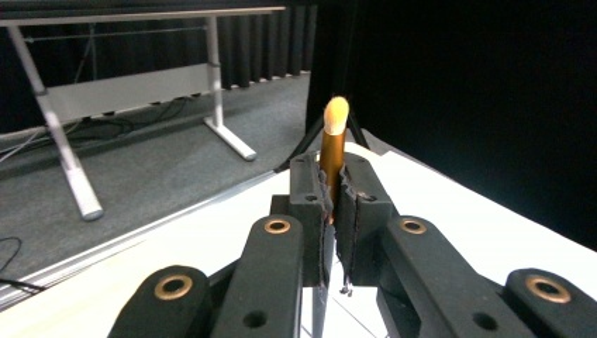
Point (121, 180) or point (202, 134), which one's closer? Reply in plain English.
The nearer to the camera, of point (202, 134) and point (121, 180), is point (121, 180).
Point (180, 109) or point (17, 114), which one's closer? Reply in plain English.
Comparing point (17, 114) and point (180, 109), the smaller distance from the camera belongs to point (17, 114).
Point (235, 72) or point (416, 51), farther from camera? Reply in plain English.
When point (235, 72) and point (416, 51) are compared by camera distance, the farther is point (235, 72).
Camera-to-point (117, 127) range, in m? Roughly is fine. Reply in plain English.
From the lens, point (117, 127) is about 1.8 m away.
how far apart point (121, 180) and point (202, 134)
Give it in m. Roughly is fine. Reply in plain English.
The straight-line distance between point (121, 180) and point (202, 134) is 0.5 m.
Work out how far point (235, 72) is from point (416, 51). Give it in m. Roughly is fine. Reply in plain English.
The real-world distance between point (235, 72) and point (416, 51) is approximately 1.5 m.
